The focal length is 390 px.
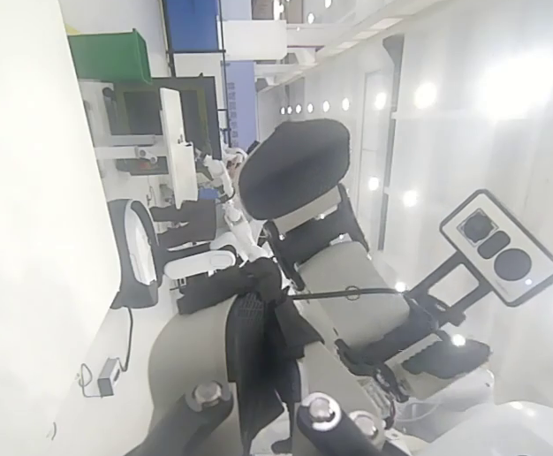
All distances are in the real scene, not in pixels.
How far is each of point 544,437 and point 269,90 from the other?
7.09 metres

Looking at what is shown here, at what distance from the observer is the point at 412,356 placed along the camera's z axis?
0.20 meters

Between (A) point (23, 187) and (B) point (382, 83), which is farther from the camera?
(B) point (382, 83)

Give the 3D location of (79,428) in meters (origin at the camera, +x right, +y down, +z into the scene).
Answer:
(-1.066, 1.087, 1.947)

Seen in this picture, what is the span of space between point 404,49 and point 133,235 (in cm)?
565.3

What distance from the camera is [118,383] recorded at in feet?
8.68

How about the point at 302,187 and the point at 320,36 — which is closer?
the point at 302,187

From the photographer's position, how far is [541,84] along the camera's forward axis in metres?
4.83

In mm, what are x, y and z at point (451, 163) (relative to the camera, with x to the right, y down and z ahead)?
(2414, -791, 5736)

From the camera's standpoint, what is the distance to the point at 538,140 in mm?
4791

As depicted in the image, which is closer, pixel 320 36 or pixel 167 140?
pixel 167 140

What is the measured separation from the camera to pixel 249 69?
6.60 metres

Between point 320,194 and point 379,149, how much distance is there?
7193 millimetres

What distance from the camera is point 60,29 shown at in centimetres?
63.2

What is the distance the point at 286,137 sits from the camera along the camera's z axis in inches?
7.50

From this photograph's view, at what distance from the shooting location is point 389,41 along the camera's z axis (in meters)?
6.88

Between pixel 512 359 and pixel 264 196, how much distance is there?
575.7 centimetres

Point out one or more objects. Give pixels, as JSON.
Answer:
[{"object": "black zip tie", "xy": [340, 292]}]
